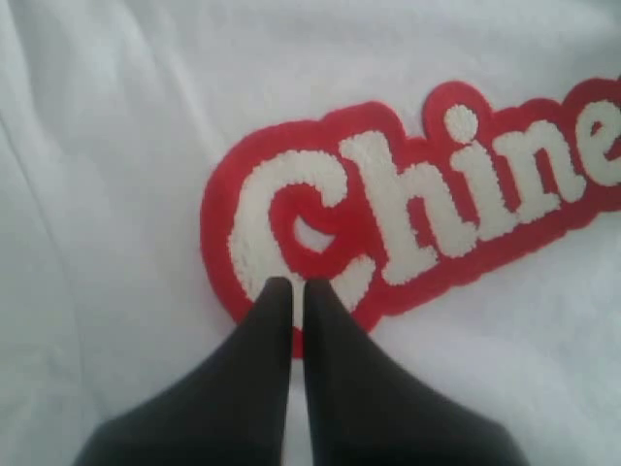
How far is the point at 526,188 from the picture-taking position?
8.81 inches

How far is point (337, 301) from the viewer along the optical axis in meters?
0.098

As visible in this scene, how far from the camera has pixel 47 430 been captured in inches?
5.52

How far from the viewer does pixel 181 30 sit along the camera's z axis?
174 millimetres

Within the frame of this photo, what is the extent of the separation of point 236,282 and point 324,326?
0.271 feet

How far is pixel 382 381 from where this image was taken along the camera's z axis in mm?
69

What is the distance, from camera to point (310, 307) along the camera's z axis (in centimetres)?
9.7

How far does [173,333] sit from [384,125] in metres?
0.116

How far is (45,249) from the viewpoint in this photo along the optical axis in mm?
148

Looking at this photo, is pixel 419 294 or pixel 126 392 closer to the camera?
pixel 126 392

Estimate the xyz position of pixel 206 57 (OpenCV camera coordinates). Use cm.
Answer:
(-3.7, -5.6, 17.6)

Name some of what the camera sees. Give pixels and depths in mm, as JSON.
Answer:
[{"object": "red-outlined word", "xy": [408, 208], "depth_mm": 198}]

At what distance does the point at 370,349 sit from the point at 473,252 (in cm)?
14.1

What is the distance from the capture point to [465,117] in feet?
0.711

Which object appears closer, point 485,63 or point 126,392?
point 126,392

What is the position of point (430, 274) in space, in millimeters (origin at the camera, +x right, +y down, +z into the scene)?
(50, 26, 197)

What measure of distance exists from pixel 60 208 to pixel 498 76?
0.194 meters
